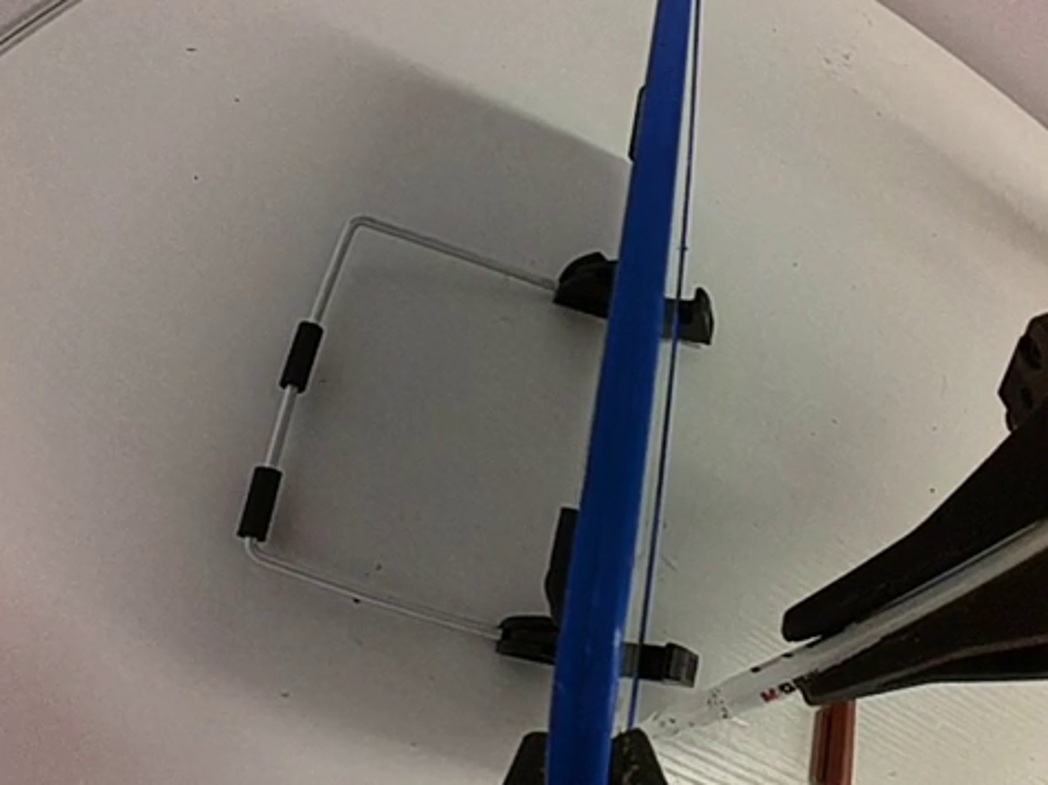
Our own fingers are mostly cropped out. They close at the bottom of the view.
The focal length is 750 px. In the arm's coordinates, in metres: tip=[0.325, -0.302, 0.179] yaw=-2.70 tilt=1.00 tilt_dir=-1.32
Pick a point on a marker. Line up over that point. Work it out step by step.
Marker: pixel (774, 679)
Where the gripper would land: (455, 761)
Gap right in the picture: about 0.053 m
Gap up in the picture: about 0.016 m
Picture right, in the arm's axes = (cos(yaw), sin(yaw)) = (cos(-2.70), sin(-2.70)) = (-0.904, -0.427)
Picture up, in the arm's axes = (-sin(yaw), cos(yaw)) = (0.427, -0.904)
Move = gap right * picture right + gap up * picture up = 0.053 * (-0.904, -0.427) + 0.016 * (0.427, -0.904) = (-0.041, -0.037) m
New position = tip + move = (0.325, -0.302) + (-0.041, -0.037) = (0.284, -0.339) m
Distance to move = sqrt((-0.041)^2 + (-0.037)^2) = 0.055 m
Lined up to begin with (within 0.02 m)? 0.055 >= 0.02, so no
